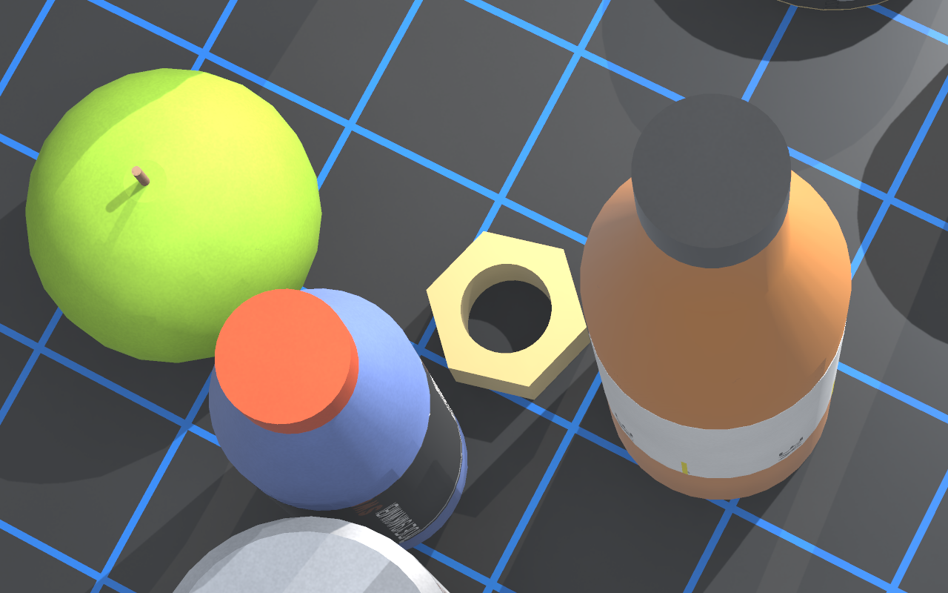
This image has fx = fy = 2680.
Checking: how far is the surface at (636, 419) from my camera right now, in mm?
About 639 mm.
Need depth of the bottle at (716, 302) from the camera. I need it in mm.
About 544 mm.
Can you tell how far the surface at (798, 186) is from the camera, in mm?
About 583 mm.
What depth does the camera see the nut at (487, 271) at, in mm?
About 724 mm.
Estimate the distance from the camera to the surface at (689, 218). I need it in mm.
About 502 mm.
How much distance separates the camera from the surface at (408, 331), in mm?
About 740 mm.
